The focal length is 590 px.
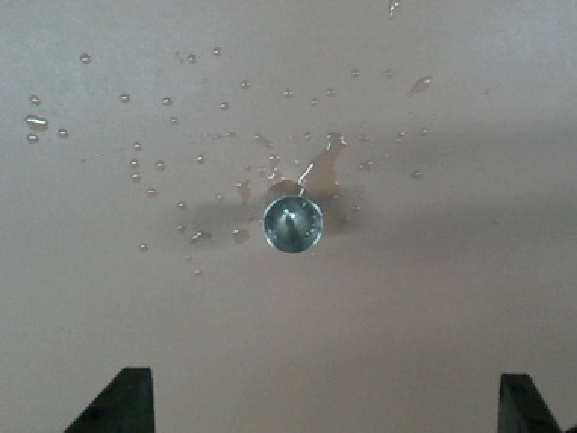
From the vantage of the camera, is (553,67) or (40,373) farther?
(40,373)

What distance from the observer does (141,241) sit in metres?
0.590

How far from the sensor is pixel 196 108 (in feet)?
1.857

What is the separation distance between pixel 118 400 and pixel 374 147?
470mm

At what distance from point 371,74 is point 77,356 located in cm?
39.8

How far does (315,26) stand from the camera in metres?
0.555

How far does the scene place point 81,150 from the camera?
0.570 m

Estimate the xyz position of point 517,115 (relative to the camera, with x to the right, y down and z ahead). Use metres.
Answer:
(0.237, -0.104, 0.581)

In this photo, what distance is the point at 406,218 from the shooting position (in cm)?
59.7

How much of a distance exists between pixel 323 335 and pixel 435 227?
0.529 ft

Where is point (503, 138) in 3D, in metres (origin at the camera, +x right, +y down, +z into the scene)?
(0.223, -0.081, 0.585)

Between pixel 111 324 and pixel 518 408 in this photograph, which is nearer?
pixel 518 408

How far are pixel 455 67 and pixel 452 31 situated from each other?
0.036 m

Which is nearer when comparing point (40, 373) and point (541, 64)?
point (541, 64)

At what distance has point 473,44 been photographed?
0.564 metres

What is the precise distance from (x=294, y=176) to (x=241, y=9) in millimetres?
166

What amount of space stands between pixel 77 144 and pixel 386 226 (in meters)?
0.306

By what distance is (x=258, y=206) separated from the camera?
58.8cm

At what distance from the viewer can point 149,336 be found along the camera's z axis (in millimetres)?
610

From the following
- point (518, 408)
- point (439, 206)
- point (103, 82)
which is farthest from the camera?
point (439, 206)

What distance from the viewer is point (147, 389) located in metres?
0.157

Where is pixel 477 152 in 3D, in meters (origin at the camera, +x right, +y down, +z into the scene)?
(0.196, -0.066, 0.586)

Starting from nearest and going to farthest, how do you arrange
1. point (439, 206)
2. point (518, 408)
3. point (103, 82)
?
point (518, 408) → point (103, 82) → point (439, 206)
